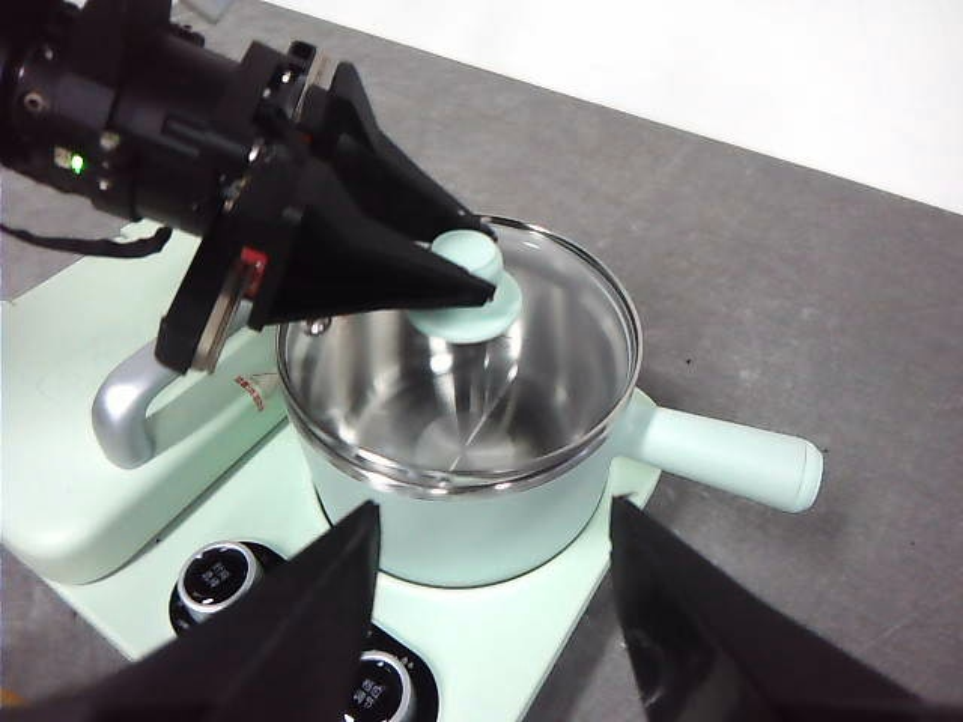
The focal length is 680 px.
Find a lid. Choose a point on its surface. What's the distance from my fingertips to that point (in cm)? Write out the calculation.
Where the fingertips would meet: pixel (498, 521), depth: about 12.3 cm
Lid: pixel (376, 405), depth: about 32.5 cm
Ahead = object depth - fingertip depth = 32.5 - 12.3 = 20.2 cm
Right of the fingertips: about -5.7 cm
Down from the fingertips: about -0.7 cm
Straight-line distance = sqrt(ahead^2 + right^2 + down^2) = sqrt(20.2^2 + (-5.7)^2 + (-0.7)^2) = 21.0 cm
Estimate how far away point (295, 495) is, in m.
0.343
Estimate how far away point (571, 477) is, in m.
0.269
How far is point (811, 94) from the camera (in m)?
0.618
